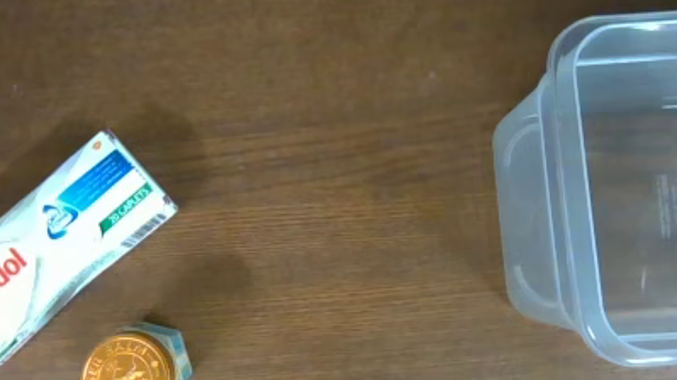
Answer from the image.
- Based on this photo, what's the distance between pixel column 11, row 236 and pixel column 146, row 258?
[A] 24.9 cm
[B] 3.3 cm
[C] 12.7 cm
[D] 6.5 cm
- D
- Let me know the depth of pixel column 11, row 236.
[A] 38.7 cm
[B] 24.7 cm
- B
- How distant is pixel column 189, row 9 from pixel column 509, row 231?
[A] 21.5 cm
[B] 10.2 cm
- A
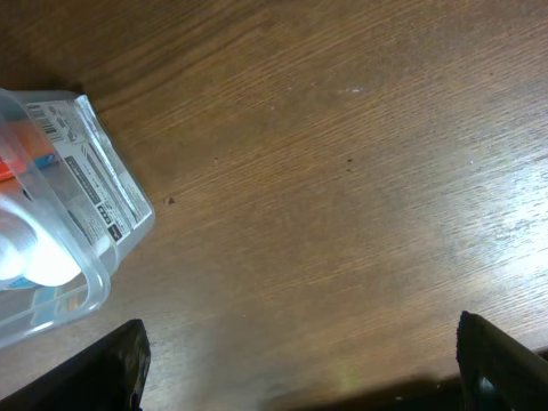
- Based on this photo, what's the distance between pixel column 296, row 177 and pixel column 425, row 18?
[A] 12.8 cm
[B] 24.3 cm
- A
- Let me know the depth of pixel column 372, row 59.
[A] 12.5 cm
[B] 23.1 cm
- B
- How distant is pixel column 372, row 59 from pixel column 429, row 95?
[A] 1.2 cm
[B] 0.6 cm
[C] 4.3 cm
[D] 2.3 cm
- C
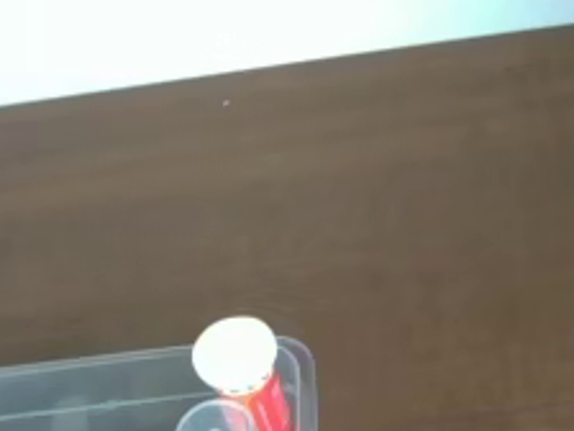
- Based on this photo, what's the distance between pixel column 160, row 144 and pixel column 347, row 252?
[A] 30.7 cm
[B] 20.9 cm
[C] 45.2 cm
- B
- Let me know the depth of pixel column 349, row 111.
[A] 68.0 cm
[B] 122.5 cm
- A
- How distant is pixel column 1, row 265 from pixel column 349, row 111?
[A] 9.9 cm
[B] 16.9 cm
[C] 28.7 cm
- C
